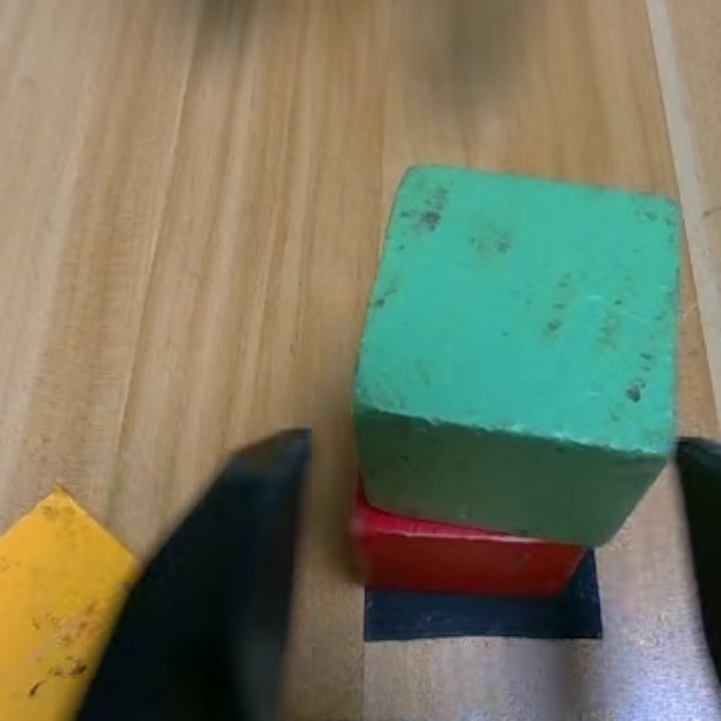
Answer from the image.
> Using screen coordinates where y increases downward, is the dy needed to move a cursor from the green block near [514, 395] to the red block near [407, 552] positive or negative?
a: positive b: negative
a
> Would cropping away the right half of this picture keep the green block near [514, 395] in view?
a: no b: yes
a
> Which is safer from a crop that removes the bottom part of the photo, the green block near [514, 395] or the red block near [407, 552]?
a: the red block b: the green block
b
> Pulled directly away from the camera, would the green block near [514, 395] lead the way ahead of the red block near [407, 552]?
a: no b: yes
a
